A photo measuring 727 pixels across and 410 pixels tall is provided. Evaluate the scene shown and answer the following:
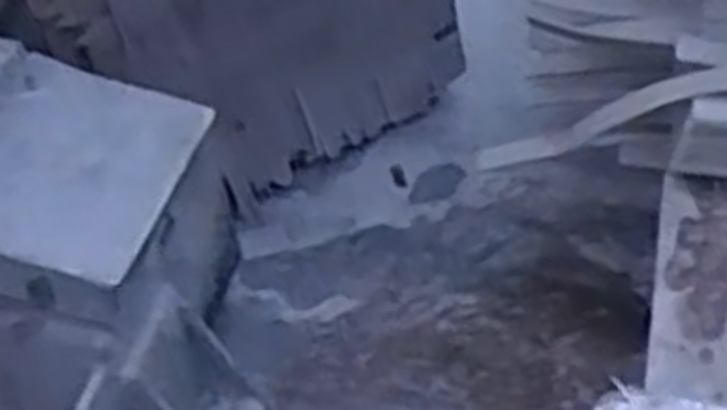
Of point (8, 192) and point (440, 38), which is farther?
point (440, 38)

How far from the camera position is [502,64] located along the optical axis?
187.9 cm

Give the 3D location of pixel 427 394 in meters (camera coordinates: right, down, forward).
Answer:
(0.080, 0.235, 1.592)

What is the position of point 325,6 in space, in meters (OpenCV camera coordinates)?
(-0.048, -0.255, 1.652)

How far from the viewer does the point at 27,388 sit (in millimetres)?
1458

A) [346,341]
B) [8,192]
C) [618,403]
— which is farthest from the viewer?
[346,341]

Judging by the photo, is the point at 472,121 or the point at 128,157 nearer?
the point at 128,157

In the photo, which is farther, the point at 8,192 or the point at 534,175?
the point at 534,175

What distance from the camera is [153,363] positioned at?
4.671ft

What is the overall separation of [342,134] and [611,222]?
402 millimetres

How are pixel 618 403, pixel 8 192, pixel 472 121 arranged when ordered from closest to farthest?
pixel 618 403 → pixel 8 192 → pixel 472 121

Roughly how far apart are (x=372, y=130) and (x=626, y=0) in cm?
46.7

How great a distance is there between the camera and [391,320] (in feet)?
5.470

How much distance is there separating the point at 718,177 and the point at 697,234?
3.02 inches

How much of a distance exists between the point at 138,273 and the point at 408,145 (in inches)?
22.88

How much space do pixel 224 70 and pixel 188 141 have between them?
0.263 metres

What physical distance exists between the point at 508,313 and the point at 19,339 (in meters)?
0.610

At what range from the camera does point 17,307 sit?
1.352 meters

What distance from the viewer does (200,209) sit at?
1.498m

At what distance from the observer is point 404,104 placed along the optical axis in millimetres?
1817

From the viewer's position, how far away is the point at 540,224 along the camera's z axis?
173.2 cm

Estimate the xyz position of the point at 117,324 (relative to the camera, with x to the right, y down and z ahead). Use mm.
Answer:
(-255, 124, 1348)

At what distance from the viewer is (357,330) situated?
5.461 feet
